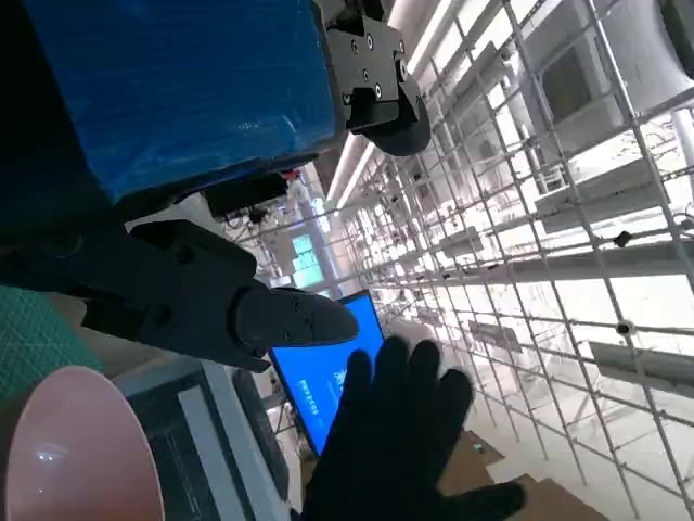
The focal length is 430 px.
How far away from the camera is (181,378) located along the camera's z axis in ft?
3.412

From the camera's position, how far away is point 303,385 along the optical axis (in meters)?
1.169

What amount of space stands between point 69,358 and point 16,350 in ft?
0.318

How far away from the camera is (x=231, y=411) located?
1.029 metres

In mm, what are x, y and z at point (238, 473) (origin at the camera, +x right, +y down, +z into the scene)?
(-263, 516, 1035)

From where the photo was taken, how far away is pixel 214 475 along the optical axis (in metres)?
1.020

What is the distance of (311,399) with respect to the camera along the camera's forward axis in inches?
46.28

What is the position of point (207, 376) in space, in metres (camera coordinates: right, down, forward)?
(-0.333, 0.273, 1.024)

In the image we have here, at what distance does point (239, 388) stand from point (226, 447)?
0.470 ft

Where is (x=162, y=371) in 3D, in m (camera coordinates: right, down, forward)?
(-0.447, 0.265, 1.032)

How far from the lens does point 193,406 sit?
101.6cm

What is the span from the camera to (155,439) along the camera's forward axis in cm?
103.5

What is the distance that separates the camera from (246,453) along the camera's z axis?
1034mm

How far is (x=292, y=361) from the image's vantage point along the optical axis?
1.162 m
